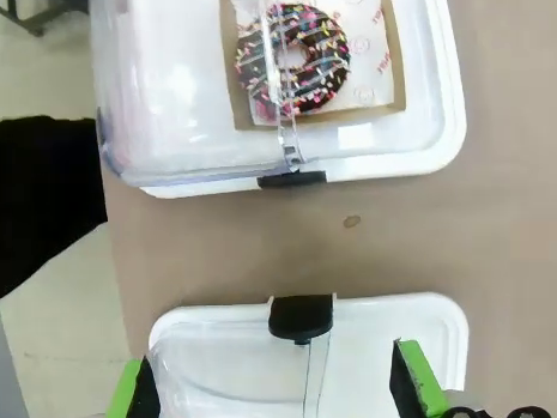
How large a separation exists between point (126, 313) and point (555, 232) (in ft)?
1.468

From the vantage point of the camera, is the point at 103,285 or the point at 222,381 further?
the point at 103,285

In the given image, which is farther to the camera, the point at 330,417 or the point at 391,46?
the point at 330,417

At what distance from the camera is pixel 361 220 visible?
1.279 feet

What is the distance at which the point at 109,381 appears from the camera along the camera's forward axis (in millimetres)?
1441

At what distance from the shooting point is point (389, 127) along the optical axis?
362mm

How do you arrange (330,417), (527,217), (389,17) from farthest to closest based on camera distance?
(330,417)
(527,217)
(389,17)

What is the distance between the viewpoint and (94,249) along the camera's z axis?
1.382 metres

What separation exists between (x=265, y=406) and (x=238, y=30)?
1.199 ft

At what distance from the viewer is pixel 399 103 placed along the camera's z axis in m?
0.350

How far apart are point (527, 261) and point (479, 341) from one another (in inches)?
3.68

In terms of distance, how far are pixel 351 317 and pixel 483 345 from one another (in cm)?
14.9

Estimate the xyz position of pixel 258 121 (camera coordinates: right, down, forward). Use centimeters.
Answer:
(-1.7, -7.3, 35.6)

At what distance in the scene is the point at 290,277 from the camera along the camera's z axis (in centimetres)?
40.3

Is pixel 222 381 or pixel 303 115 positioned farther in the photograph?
pixel 222 381

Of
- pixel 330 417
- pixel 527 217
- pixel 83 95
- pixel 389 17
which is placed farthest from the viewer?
pixel 83 95

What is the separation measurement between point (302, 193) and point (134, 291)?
7.79 inches

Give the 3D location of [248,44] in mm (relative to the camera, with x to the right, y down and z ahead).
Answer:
(-24, -136, 340)

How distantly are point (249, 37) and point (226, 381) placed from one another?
330mm

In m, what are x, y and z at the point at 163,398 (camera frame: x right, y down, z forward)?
(-0.119, 0.198, 0.413)

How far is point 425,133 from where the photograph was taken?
0.359 m

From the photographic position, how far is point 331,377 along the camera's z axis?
0.406 meters

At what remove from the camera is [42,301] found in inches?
56.48
